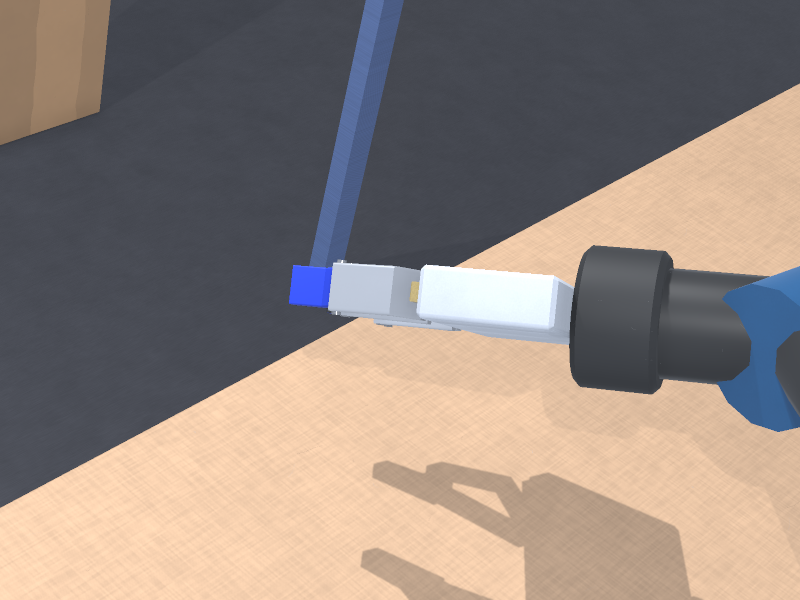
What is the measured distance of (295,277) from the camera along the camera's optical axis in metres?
0.741

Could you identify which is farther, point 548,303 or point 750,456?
point 750,456

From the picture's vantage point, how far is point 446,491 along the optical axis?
0.815m

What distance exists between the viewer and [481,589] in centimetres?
76.4

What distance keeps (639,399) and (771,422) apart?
222 mm

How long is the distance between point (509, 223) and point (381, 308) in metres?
1.977

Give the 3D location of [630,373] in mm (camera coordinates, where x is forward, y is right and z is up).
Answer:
(705, 107, -34)

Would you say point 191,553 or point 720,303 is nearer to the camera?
point 720,303

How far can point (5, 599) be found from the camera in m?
0.698

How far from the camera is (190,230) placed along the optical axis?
8.051ft

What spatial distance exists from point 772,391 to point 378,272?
187 mm

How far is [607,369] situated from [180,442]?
237 mm

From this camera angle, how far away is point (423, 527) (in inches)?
31.10

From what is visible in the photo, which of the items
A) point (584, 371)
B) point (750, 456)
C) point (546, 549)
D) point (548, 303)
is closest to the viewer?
point (548, 303)

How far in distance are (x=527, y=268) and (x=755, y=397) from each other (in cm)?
31.8

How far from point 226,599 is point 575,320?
213 mm

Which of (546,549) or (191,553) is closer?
(191,553)

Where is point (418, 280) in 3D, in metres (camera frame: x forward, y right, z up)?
(0.711, 0.009, 0.009)

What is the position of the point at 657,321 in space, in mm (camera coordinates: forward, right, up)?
(695, 118, -10)

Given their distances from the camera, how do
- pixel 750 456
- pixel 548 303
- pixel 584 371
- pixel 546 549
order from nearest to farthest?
pixel 548 303
pixel 584 371
pixel 546 549
pixel 750 456

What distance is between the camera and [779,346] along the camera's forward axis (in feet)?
2.218

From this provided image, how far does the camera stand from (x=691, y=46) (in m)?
3.383

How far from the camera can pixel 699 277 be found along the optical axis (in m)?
0.709
